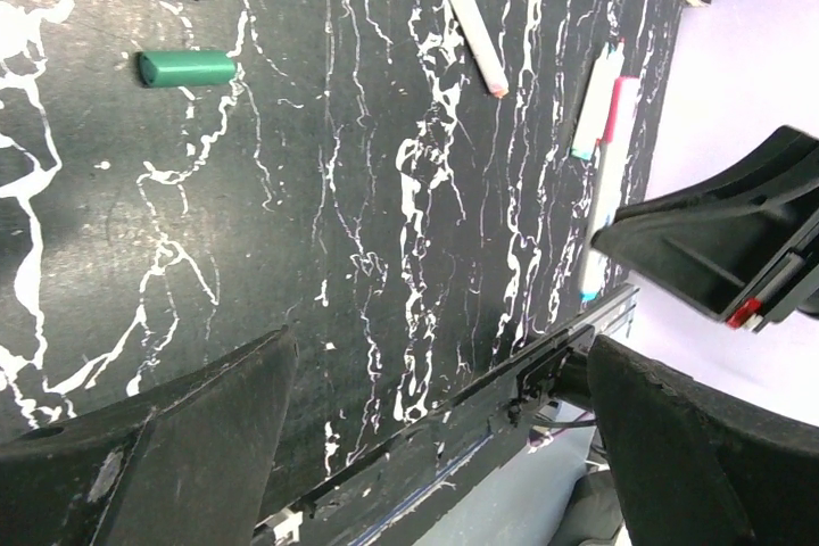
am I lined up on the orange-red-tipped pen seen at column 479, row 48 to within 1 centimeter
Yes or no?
no
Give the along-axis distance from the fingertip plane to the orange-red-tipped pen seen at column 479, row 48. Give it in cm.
23.6 centimeters
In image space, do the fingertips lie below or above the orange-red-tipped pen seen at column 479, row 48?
below
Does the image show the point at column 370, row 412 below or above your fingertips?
below
